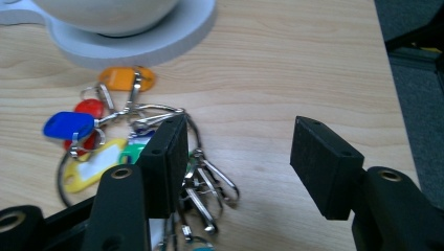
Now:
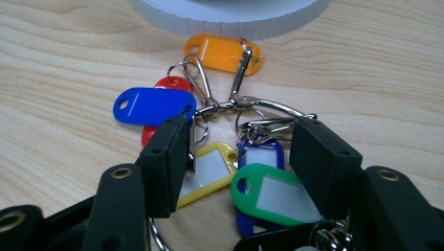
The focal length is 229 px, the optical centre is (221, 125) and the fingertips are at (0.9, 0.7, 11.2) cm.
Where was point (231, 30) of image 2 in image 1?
[131, 62]
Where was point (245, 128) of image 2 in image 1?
[132, 126]
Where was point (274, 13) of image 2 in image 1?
[158, 45]
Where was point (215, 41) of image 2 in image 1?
[120, 71]
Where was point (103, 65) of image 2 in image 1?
[38, 99]
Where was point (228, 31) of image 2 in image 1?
[129, 63]
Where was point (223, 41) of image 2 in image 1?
[126, 70]
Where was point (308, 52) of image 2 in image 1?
[190, 68]
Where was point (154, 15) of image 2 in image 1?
[76, 59]
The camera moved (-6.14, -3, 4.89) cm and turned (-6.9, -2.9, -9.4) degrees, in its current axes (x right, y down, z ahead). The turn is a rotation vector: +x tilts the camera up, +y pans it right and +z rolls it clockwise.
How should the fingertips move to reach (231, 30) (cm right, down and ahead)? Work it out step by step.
Match in image 1: (131, 62)
Lens distortion: small
Without the rotation = (131, 62) rotated by (6.9, 2.9, 9.4) degrees = (154, 19)
Parallax in x = 154 − 231 = -77 px
Pixels from centre = 154 − 221 = -67 px
Depth = (focal length × move right − pixels from centre × move ahead) / parallax = (229 × (-6.14) − (-67) × 4.89) / (-77) = (-1406.06 − (-327.63)) / (-77) = -1078.43 / (-77) = 14.0 cm
Right of the camera = (x − centre x) × depth / focal length = (231 − 221) × 14.0 / 229 = 0.6 cm
Down from the camera = (y − centre y) × depth / focal length = (30 − 125) × 14.0 / 229 = -5.8 cm
Offset = (right, down, depth) − fingertips = (0.6, -5.8, 14.0) − (0.9, 0.7, 11.2) = (-0.3, -6.5, 2.8) cm
Between the fingers? no
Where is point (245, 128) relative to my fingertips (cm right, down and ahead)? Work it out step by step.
Match in image 1: (132, 126)
Lens distortion: small
Without the rotation = (132, 126) rotated by (6.9, 2.9, 9.4) degrees = (147, 85)
Parallax in x = 147 − 245 = -98 px
Pixels from centre = 147 − 221 = -74 px
Depth = (focal length × move right − pixels from centre × move ahead) / parallax = (229 × (-6.14) − (-74) × 4.89) / (-98) = (-1406.06 − (-361.86)) / (-98) = -1044.2 / (-98) = 10.7 cm
Right of the camera = (x − centre x) × depth / focal length = (245 − 221) × 10.7 / 229 = 1.1 cm
Down from the camera = (y − centre y) × depth / focal length = (128 − 125) × 10.7 / 229 = 0.1 cm
Offset = (right, down, depth) − fingertips = (1.1, 0.1, 10.7) − (0.9, 0.7, 11.2) = (0.2, -0.6, -0.5) cm
Between the fingers? yes
